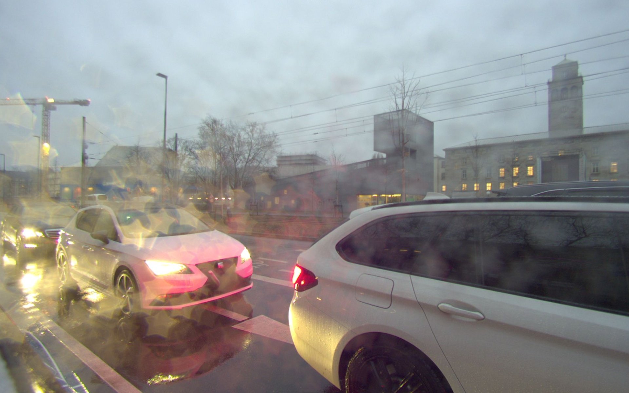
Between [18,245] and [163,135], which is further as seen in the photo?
[163,135]

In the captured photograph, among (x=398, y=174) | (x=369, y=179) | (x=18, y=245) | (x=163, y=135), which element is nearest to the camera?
(x=18, y=245)

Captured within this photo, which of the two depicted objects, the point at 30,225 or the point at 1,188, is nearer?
the point at 30,225

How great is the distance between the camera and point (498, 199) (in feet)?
5.96

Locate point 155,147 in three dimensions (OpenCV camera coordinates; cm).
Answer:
(-3443, -1030, 7302)

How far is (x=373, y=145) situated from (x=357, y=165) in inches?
142

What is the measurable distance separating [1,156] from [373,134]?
5736 centimetres

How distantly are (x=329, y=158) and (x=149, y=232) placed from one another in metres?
21.3

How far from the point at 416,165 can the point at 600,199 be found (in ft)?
149

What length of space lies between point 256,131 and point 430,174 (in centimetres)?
4581

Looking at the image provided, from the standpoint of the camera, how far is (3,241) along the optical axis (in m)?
10.9

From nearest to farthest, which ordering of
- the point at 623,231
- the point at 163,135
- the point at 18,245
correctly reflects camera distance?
the point at 623,231 < the point at 18,245 < the point at 163,135

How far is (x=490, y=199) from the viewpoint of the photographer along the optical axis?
185 centimetres

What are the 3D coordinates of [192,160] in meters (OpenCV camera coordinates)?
(-23.90, -6.98, 66.93)

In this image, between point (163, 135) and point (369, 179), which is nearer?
point (163, 135)

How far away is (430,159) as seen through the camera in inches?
1904

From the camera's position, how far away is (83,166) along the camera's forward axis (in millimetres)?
29677

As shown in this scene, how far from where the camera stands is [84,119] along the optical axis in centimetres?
3377

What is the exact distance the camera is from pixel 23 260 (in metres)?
8.66

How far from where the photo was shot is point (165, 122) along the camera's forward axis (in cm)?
1956

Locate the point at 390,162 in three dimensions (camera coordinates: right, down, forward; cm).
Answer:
(1079, -419, 4356)

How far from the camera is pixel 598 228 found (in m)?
1.53

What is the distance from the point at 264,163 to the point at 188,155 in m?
17.5
